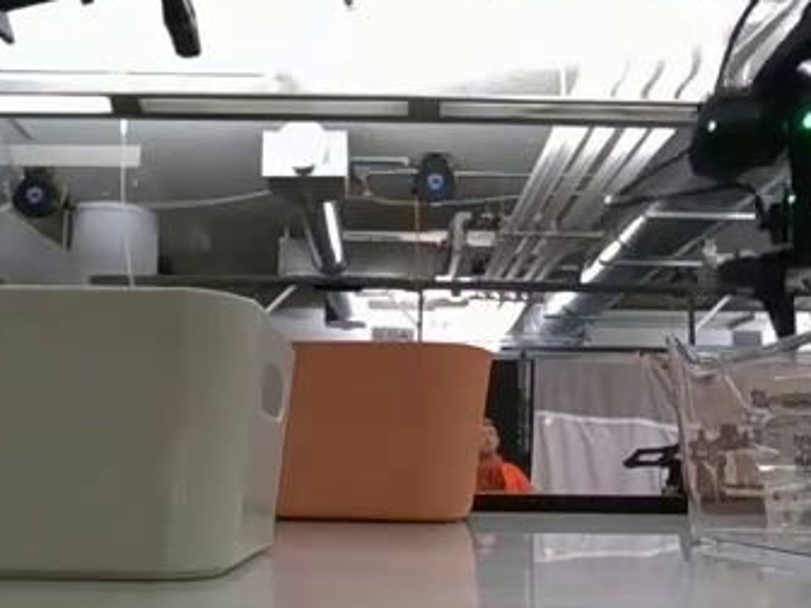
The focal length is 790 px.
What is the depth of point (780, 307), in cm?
62.0
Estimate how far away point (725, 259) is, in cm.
62.6
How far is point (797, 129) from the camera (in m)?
0.59
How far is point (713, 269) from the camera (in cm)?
62.3
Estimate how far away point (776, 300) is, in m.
0.62
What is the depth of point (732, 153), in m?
0.64
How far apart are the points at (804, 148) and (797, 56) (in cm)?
6.6
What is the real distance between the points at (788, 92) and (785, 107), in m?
0.03
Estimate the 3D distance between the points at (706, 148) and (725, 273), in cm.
11.6
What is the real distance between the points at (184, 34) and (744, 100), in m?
0.45
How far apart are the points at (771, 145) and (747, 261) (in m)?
0.09
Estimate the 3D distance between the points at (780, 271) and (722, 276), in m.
0.04
